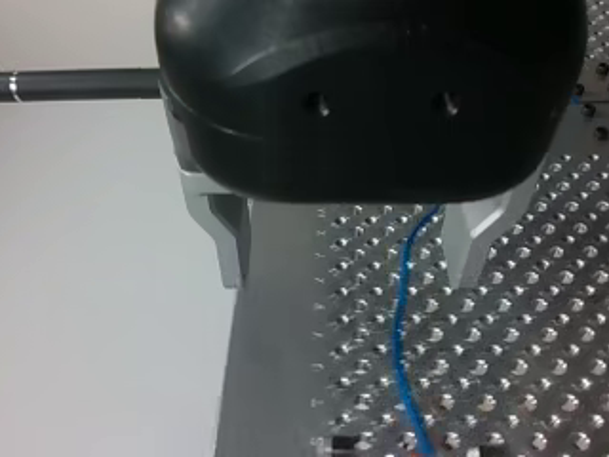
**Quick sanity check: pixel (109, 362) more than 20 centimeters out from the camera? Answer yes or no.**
yes

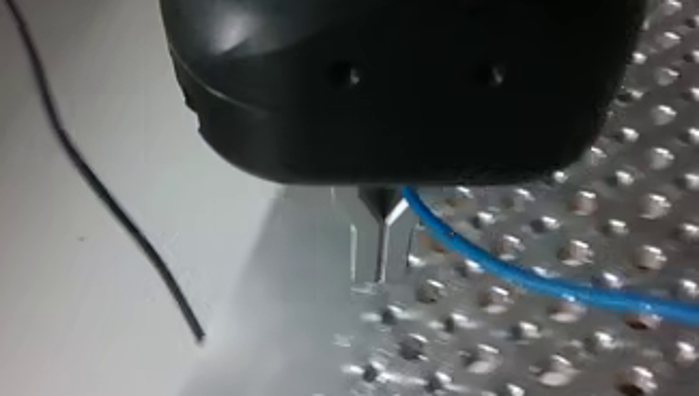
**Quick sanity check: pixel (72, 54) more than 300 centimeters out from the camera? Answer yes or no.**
no

